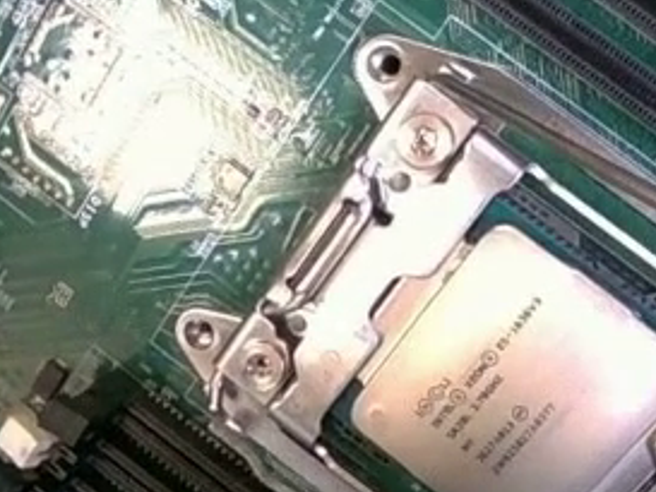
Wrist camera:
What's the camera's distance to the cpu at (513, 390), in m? 0.145 m
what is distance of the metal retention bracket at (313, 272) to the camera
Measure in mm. 152 mm
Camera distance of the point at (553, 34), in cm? 14.1 cm
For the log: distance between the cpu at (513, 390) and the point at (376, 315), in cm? 2.4 cm
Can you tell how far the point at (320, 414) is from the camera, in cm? 15.4 cm
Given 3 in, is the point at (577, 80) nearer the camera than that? nope
